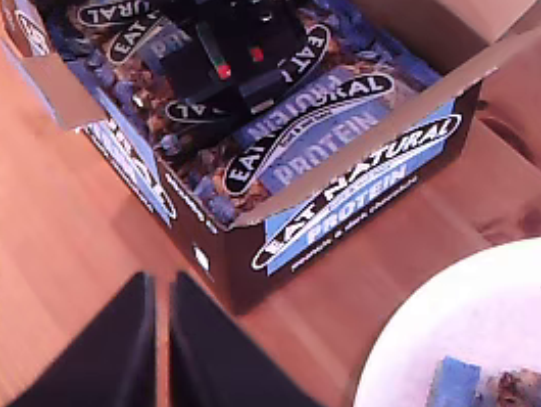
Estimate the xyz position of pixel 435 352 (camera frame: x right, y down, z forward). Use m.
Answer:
(0.068, 0.061, 0.408)

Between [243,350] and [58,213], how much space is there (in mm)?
374

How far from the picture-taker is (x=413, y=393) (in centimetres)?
40.1

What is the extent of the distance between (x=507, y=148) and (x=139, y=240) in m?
0.189

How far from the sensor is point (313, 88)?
450mm

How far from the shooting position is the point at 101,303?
0.442 meters

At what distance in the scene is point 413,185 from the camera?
0.461m

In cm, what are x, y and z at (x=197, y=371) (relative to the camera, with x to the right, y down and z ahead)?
(-0.8, 1.8, 10.2)

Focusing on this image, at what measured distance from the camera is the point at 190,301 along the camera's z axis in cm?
12.0

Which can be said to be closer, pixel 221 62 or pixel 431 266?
pixel 221 62

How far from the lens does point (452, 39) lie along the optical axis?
425mm

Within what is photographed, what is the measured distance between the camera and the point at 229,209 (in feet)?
1.290

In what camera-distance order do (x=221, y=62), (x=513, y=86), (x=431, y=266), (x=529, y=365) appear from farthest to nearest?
1. (x=513, y=86)
2. (x=431, y=266)
3. (x=529, y=365)
4. (x=221, y=62)

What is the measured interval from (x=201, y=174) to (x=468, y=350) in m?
0.134

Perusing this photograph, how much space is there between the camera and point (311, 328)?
1.425 feet

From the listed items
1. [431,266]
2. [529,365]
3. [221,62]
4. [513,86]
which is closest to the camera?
[221,62]

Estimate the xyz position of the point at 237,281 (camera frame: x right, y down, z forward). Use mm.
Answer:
(-14, 33, 403)

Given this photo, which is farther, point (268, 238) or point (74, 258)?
point (74, 258)

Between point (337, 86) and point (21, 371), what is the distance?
0.198 m

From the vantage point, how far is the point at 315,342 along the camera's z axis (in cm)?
43.1

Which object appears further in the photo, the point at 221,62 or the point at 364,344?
the point at 364,344

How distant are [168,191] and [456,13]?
0.483 ft
